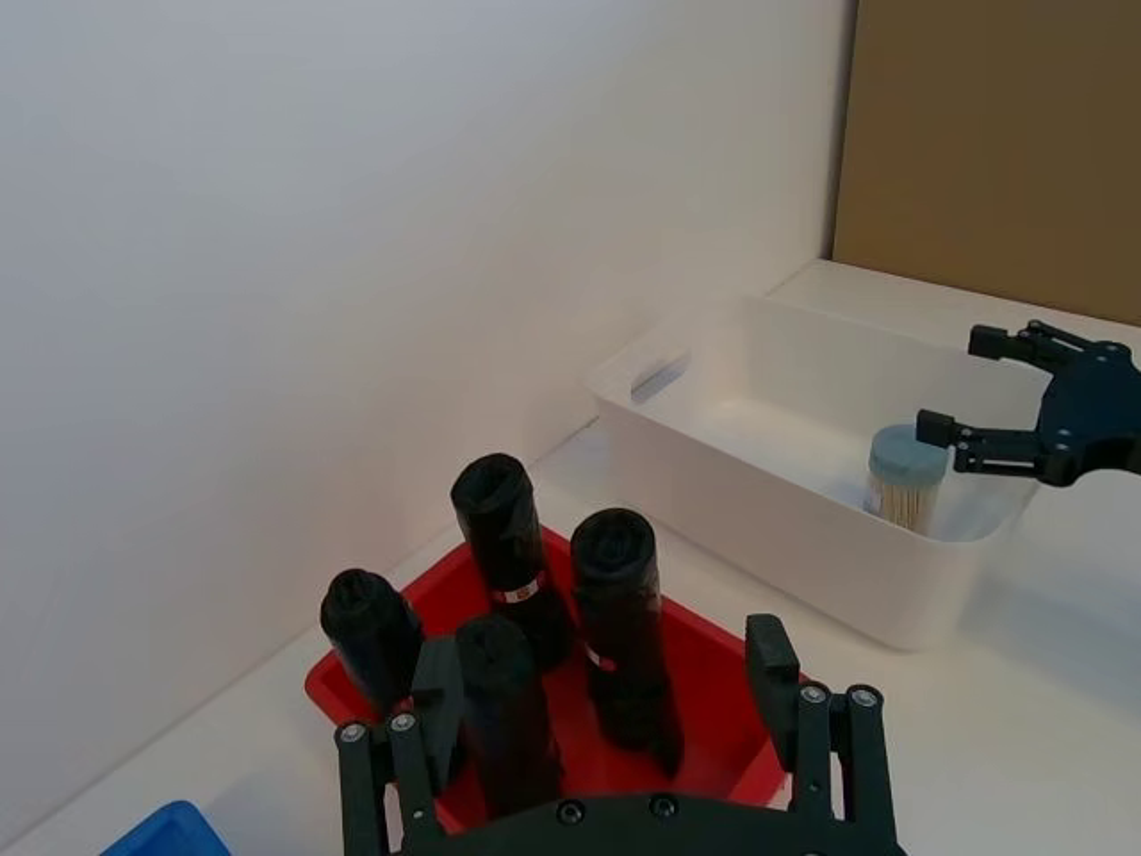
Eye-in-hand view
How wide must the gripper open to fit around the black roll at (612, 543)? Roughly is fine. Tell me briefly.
Maybe 39 millimetres.
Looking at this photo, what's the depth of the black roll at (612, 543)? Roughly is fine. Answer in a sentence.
That's 337 millimetres.
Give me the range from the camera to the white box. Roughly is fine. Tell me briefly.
Somewhere near 657 millimetres.
